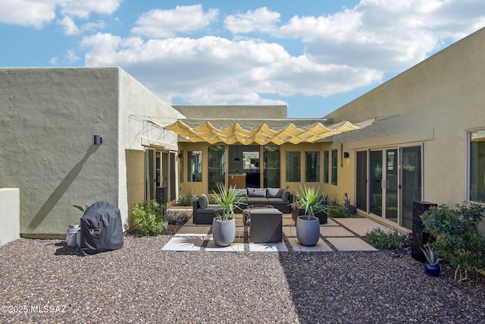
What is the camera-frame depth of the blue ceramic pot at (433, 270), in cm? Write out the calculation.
Opposite edges: (424, 269), (440, 269)
True span across the line of sight ≈ 27.6 cm
Apparent span = 440 − 424 = 16 px
Focal length ≈ 280 px
Distance = focal length × true span / apparent span = 280 × 27.6 / 16 = 483.0 cm
